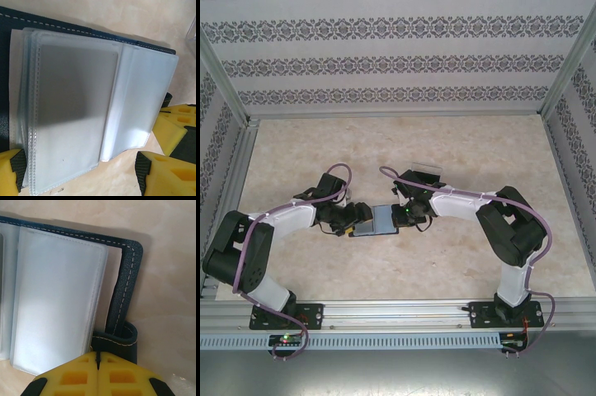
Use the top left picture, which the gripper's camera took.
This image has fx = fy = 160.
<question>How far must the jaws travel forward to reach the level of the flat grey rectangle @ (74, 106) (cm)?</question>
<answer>about 1.3 cm</answer>
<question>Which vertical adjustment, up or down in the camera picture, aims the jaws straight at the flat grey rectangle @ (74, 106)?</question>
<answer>up</answer>
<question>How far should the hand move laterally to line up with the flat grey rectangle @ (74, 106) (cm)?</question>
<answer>0.4 cm left</answer>
